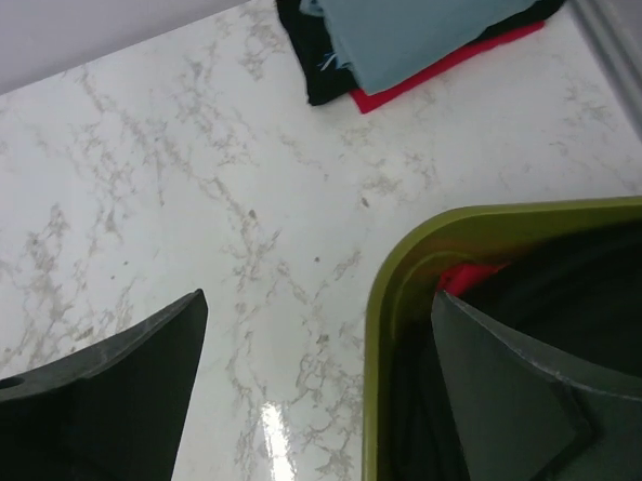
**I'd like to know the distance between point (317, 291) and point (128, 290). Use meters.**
0.227 metres

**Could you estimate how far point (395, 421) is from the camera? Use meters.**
0.284 metres

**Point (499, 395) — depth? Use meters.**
0.094 metres

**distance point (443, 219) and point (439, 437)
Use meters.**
0.141 metres

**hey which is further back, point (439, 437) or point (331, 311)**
point (331, 311)

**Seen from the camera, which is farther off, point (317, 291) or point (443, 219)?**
point (317, 291)

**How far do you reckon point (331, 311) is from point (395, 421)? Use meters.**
0.160 metres

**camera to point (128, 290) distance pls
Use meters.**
0.491 metres

